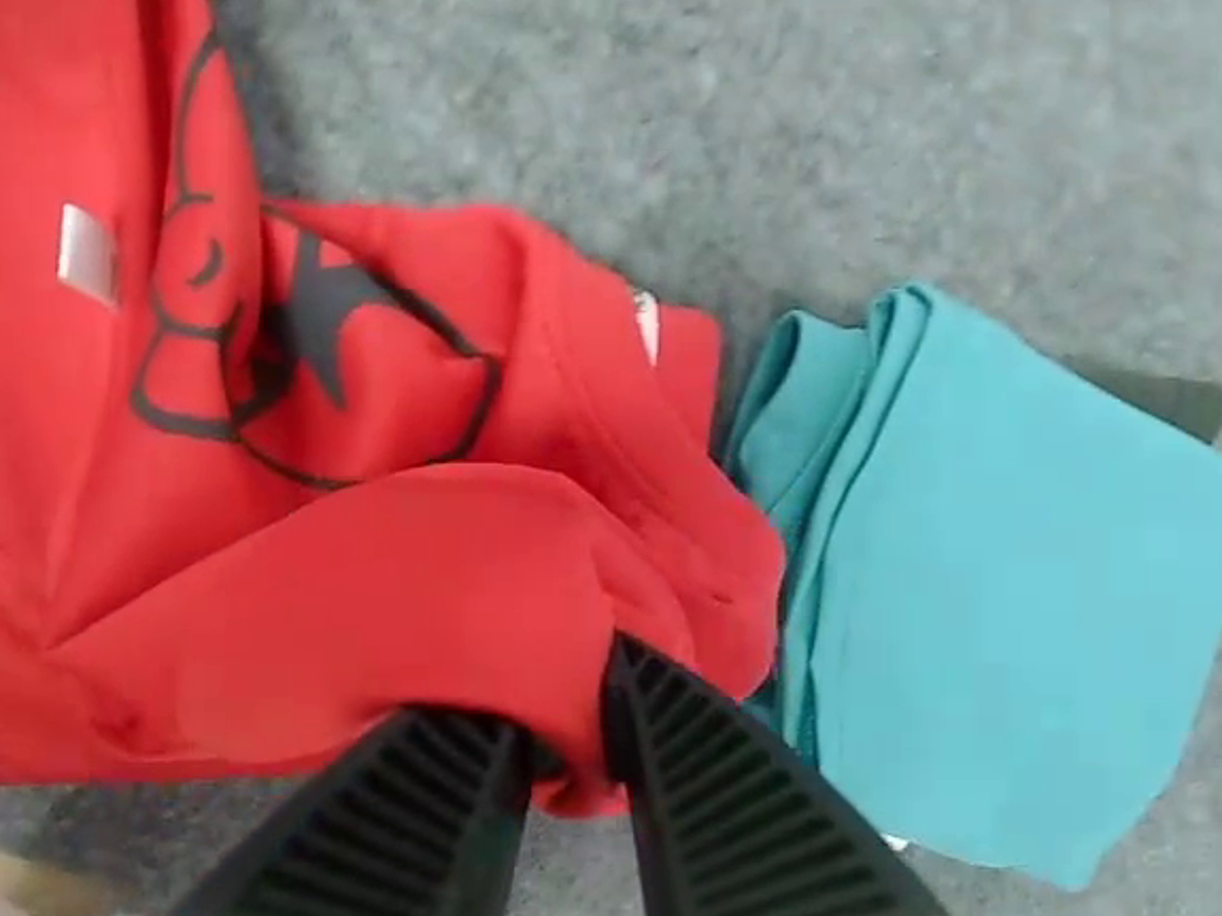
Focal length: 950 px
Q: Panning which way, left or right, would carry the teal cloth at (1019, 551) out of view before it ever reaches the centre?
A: left
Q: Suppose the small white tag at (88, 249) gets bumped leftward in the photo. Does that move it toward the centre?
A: no
